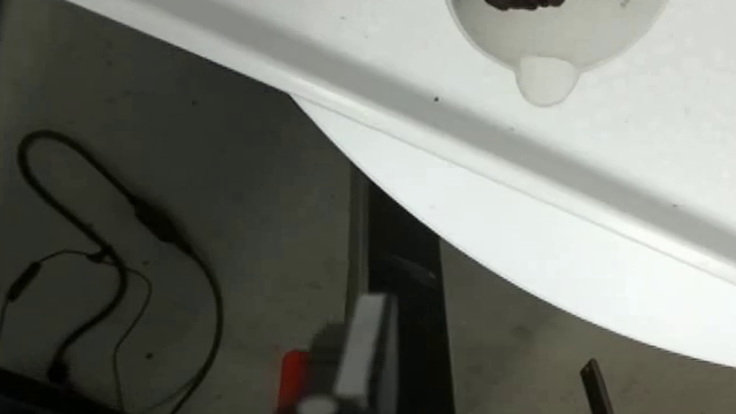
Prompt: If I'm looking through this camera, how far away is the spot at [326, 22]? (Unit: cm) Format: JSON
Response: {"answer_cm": 37.5}

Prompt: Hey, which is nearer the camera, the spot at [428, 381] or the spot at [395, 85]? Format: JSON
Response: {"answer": "spot at [395, 85]"}

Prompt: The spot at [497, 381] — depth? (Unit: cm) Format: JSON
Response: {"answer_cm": 144.6}

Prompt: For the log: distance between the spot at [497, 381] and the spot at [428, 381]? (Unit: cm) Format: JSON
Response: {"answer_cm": 85.7}

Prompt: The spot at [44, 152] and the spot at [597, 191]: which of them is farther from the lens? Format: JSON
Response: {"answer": "spot at [44, 152]"}

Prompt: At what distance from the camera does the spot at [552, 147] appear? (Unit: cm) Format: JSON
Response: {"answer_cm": 40.2}

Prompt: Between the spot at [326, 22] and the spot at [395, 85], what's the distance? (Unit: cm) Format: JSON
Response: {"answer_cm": 4.1}

